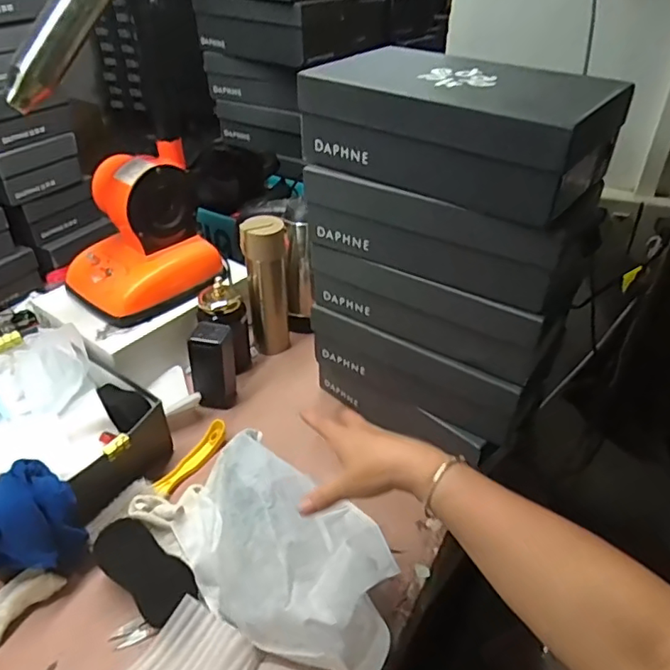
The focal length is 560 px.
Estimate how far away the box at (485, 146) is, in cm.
59.6
